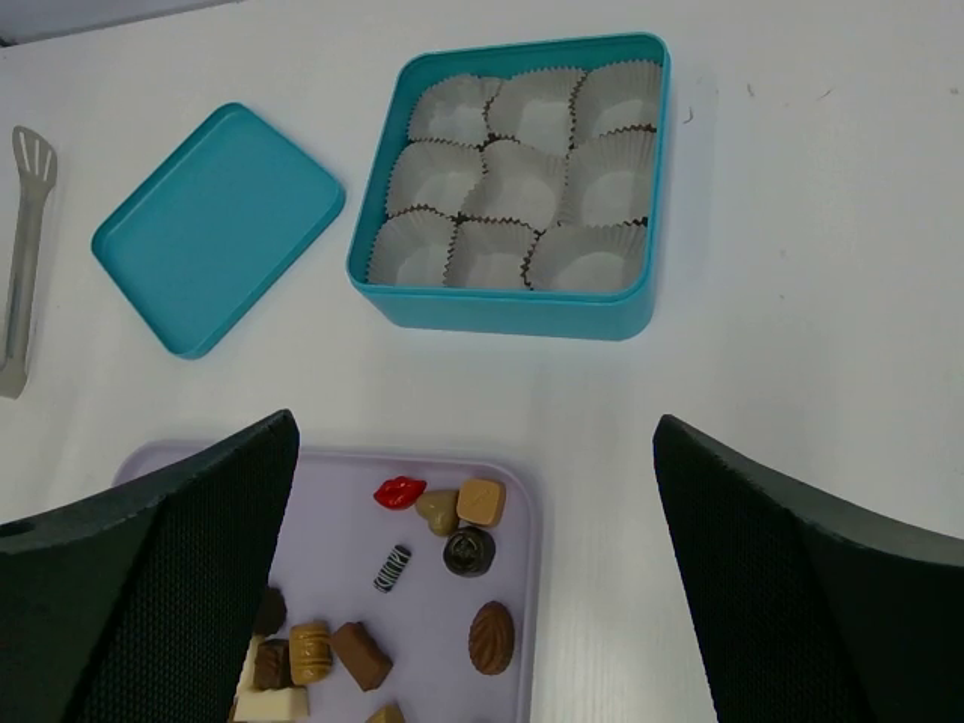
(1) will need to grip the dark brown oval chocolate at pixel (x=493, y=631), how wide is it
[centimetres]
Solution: around 2.4 centimetres
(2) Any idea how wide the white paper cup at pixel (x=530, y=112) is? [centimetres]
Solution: around 5.4 centimetres
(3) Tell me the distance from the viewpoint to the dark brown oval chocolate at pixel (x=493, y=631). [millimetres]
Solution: around 312 millimetres
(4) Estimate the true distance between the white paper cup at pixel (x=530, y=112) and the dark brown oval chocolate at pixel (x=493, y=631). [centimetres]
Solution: around 33.5 centimetres
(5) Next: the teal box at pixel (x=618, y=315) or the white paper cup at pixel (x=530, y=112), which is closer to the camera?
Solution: the teal box
